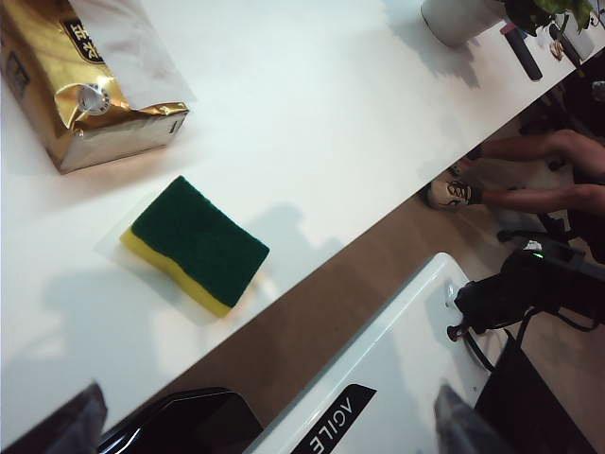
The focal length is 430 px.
Question: Given that the tissue pack won't move, must the sponge go left or right to reach it?
Answer: left

Question: Is the width of the sponge too great for fingers that open to 13 centimeters? Return a boolean.
Answer: false

Question: Regarding the picture, is the tissue pack down or up from the sponge?
Answer: up

